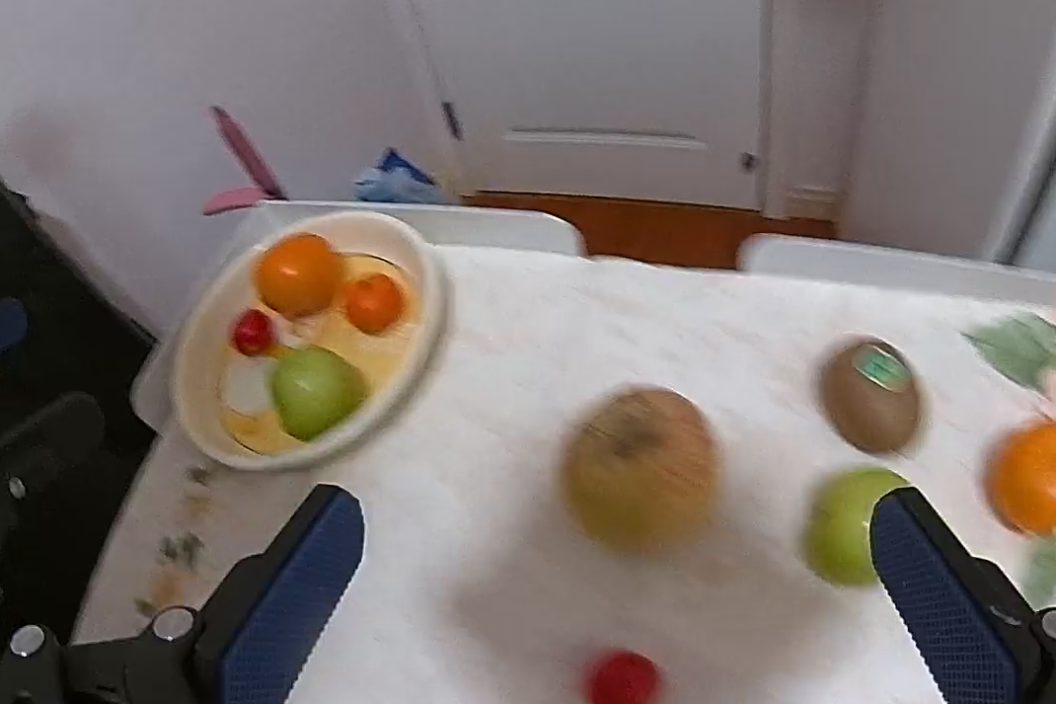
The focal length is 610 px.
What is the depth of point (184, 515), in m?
0.289
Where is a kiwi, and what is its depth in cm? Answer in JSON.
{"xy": [871, 390], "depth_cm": 26.6}
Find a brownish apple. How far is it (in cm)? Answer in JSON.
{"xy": [639, 481], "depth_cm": 22.6}
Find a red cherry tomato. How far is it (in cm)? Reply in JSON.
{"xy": [623, 684], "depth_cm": 20.8}
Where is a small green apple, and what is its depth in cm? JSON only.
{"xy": [847, 521], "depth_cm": 22.0}
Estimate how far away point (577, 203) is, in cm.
152.9
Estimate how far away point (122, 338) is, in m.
0.516
